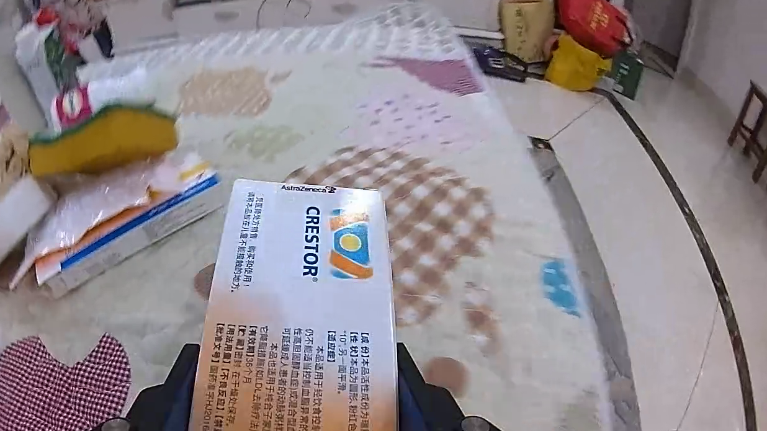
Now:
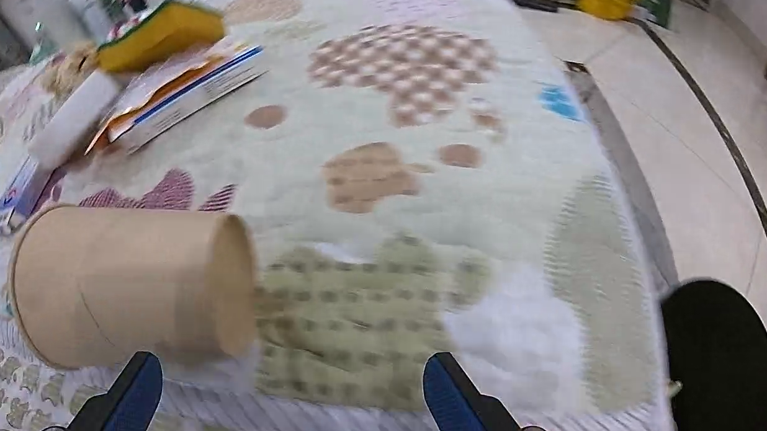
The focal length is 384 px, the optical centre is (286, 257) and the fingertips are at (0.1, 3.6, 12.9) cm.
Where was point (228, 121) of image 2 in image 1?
[172, 279]
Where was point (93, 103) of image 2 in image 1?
[19, 222]
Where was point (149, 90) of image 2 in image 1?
[81, 224]
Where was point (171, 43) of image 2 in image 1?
[111, 158]
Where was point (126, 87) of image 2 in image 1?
[58, 205]
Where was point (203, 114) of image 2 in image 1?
[144, 259]
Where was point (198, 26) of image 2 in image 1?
[144, 141]
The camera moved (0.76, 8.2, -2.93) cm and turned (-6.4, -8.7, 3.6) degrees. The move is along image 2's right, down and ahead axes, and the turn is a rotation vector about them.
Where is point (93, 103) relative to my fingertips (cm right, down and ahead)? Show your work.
Same point in image 1: (19, 222)
Lens distortion: too large to triangulate
Depth ~ 25.4 cm
Right of the camera ~ -15.1 cm
Down from the camera ~ -12.0 cm
From the fingertips = (right, down, depth) - fingertips = (-15.1, -12.0, 25.4) - (0.1, 3.6, 12.9) = (-15.2, -15.6, 12.5) cm
Is that point where the fingertips would close? no
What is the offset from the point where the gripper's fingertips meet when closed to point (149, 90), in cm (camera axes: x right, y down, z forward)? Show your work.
Same point in image 1: (81, 224)
Lens distortion: too large to triangulate
Depth ~ 23.7 cm
Right of the camera ~ -9.6 cm
Down from the camera ~ -11.6 cm
From the fingertips = (right, down, depth) - fingertips = (-9.6, -11.6, 23.7) - (0.1, 3.6, 12.9) = (-9.7, -15.2, 10.8) cm
Is that point where the fingertips would close? no
